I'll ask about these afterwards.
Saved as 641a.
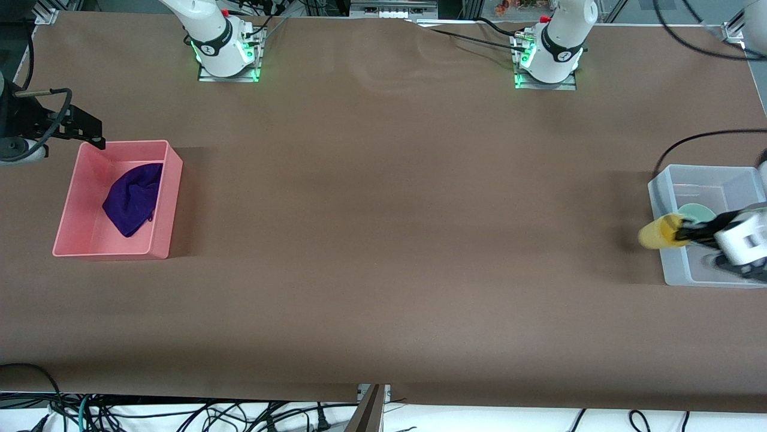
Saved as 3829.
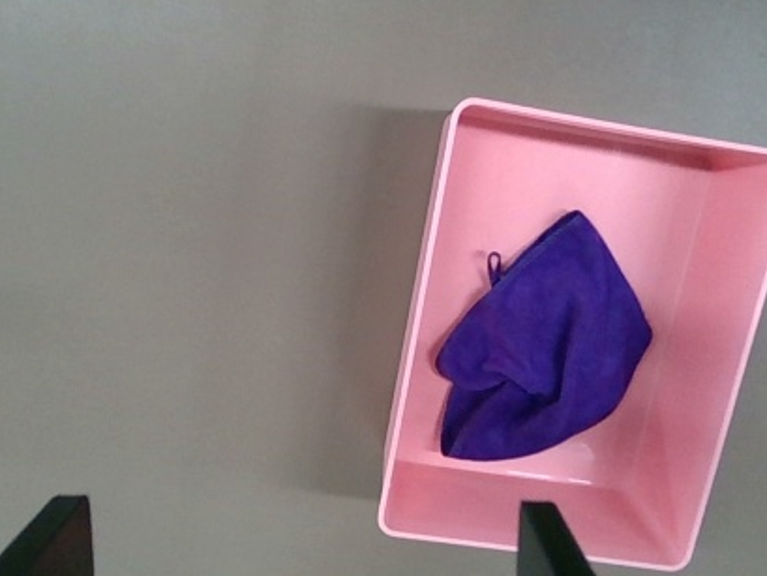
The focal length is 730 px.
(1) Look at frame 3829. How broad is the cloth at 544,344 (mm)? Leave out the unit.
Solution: 138
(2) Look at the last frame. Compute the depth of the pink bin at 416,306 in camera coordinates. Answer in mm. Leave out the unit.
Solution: 516
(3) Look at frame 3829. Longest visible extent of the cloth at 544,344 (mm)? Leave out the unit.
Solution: 199
